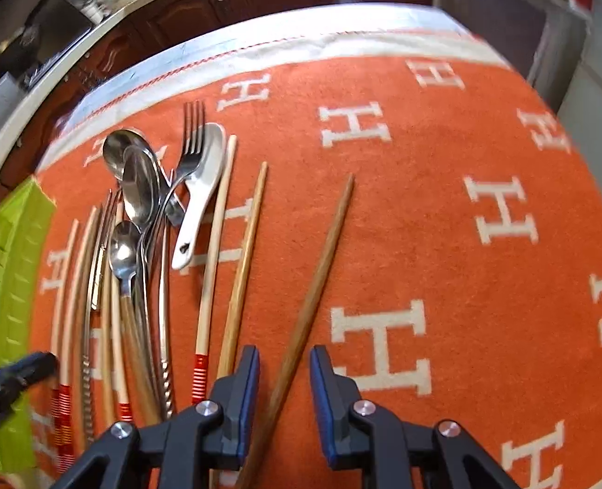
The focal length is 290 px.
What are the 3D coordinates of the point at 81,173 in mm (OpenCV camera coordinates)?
(-241, -90, 241)

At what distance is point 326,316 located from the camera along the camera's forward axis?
0.133m

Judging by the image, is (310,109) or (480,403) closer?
(480,403)

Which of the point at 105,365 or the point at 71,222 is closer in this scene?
the point at 105,365

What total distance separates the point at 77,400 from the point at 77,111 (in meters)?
0.507

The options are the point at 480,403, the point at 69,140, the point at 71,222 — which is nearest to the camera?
the point at 480,403

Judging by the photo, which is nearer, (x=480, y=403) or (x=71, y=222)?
(x=480, y=403)

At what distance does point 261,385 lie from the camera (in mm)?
122

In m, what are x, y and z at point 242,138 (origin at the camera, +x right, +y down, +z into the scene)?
(-0.042, -0.080, 0.198)

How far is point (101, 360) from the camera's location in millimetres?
141

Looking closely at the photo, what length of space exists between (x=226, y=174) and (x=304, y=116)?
7.4cm

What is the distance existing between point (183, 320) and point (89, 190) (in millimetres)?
190

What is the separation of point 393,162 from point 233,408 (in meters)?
0.158

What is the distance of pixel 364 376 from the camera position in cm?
11.7

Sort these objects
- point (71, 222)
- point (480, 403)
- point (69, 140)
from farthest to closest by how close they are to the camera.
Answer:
point (69, 140) → point (71, 222) → point (480, 403)

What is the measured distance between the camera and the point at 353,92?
204 mm

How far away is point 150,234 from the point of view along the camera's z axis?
168 mm

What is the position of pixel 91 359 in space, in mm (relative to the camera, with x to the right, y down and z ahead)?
(-144, 75, 143)

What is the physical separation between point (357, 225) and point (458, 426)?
111 mm

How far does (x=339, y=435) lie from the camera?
0.219 feet

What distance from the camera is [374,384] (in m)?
0.114

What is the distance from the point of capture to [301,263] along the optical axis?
0.147 m

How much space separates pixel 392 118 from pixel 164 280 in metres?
0.188
